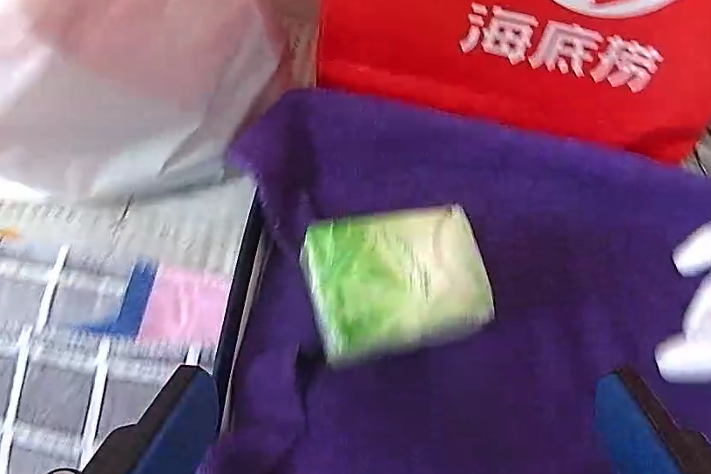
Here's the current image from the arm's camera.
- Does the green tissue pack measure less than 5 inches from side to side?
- yes
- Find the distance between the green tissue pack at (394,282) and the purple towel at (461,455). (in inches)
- 3.1 inches
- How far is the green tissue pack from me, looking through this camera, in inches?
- 8.6 inches
